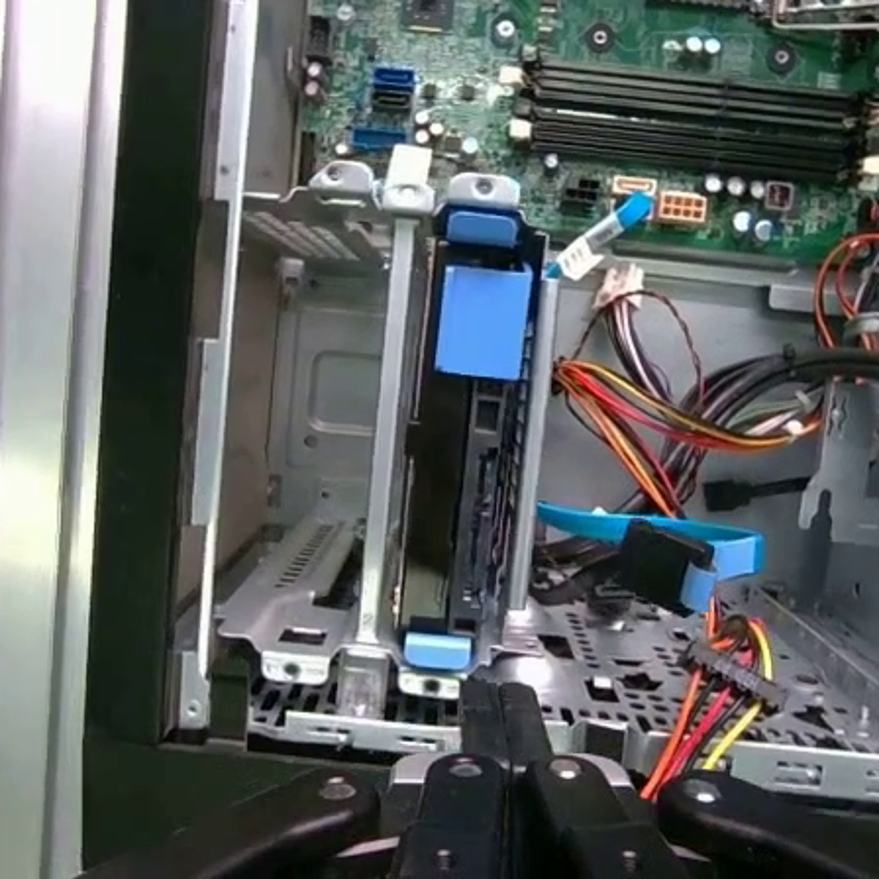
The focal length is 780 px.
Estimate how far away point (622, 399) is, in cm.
27.5
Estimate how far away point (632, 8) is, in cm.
31.8
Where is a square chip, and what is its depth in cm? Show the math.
Pixel: (428, 10)
Opposite edges: (404, 0), (454, 5)
Apparent size = √((454 - 404)² + (5 - 0)²) = 50 px
Actual size ≈ 2.1 cm
Depth = focal length × actual size / apparent size = 780 × 2.1 / 50 = 32.8 cm
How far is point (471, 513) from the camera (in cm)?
19.9
